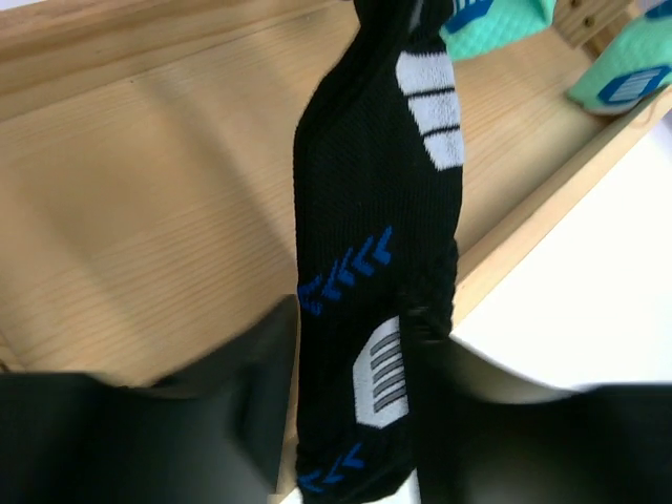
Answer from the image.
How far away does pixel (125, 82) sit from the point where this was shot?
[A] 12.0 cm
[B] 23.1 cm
[B]
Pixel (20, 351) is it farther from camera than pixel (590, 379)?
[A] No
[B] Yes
[A]
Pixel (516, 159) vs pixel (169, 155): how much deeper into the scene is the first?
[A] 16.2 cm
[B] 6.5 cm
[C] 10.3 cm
[C]
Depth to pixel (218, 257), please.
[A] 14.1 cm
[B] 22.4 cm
[B]
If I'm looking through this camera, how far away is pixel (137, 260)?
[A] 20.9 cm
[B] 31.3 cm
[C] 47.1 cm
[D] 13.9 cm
[A]
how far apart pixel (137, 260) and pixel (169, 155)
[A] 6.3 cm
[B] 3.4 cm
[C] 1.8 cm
[A]
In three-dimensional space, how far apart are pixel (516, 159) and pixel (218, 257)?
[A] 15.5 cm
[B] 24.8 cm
[B]
